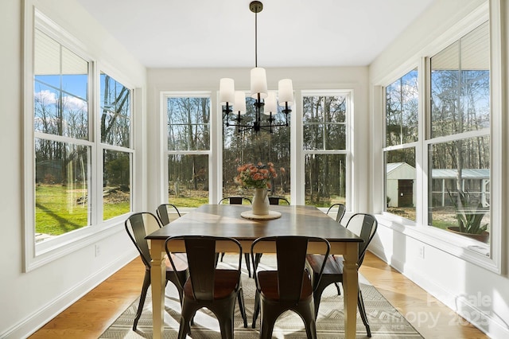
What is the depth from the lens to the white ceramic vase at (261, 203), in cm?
252.5
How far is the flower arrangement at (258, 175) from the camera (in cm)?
238.3
